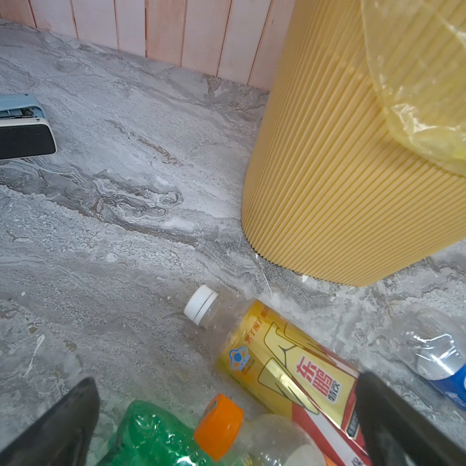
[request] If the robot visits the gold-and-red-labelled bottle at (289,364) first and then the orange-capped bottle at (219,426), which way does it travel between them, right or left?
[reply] left
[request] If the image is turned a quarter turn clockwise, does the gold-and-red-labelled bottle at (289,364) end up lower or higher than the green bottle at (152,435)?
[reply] lower
